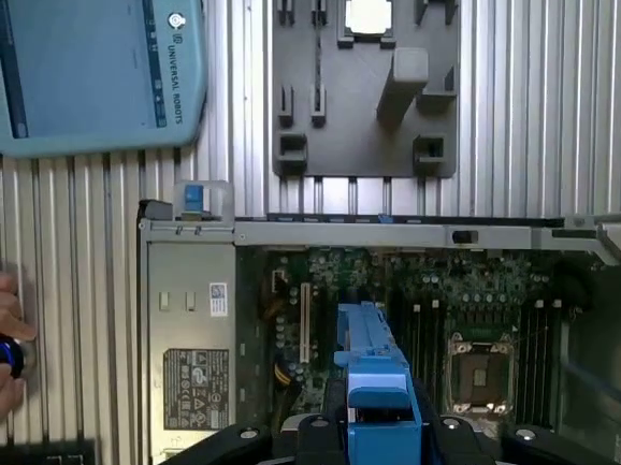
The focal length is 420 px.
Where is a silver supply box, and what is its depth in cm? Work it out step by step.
Location: (195, 355)
Edges: (143, 352), (235, 352)
Span in the image = 235 − 143 = 92 px
True span ≈ 7.0 cm
Distance from the camera = focal length × true span / span in the image = 420 × 7.0 / 92 = 32.0 cm
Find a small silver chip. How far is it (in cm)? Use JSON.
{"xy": [367, 16], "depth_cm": 45.3}
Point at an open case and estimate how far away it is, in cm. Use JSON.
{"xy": [430, 230], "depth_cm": 31.6}
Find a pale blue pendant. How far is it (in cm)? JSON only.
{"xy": [98, 70], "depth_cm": 44.1}
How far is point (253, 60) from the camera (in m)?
0.47
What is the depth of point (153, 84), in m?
0.44
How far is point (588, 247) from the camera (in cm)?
33.6
